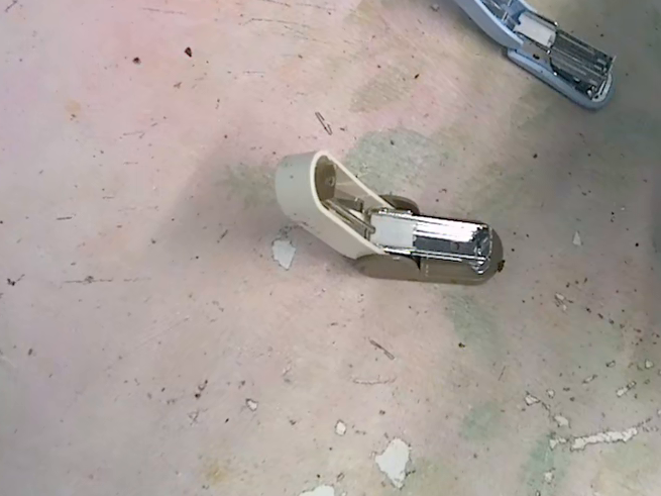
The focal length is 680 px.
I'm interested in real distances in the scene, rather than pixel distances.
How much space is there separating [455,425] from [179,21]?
21.5cm

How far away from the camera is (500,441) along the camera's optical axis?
0.284m

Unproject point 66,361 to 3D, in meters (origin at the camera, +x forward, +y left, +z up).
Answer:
(0.293, 0.094, -0.039)

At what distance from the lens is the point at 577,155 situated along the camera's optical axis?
1.072ft

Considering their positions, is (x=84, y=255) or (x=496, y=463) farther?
(x=84, y=255)

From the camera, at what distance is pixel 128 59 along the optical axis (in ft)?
1.093

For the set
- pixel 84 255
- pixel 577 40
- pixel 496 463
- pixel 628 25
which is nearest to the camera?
pixel 496 463

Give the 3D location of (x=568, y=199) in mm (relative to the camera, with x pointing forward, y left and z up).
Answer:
(319, -119, 21)

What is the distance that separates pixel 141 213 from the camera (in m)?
0.311

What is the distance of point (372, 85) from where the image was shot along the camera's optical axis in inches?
13.14

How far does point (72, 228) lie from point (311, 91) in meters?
0.113

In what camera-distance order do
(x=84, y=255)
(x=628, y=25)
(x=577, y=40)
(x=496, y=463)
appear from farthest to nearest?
(x=628, y=25) → (x=577, y=40) → (x=84, y=255) → (x=496, y=463)

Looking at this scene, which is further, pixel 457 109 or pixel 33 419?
pixel 457 109

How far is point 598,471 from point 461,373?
0.236 ft

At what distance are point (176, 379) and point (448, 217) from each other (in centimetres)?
12.4

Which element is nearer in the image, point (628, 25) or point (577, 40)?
point (577, 40)

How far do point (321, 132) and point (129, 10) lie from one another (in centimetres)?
10.2

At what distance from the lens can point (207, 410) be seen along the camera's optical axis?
28.8 cm

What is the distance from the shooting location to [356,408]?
28.8 centimetres

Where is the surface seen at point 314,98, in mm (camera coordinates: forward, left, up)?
(330, 4, 66)

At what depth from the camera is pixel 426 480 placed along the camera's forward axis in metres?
0.280

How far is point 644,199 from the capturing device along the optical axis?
0.320 m

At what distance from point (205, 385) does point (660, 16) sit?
0.300 meters
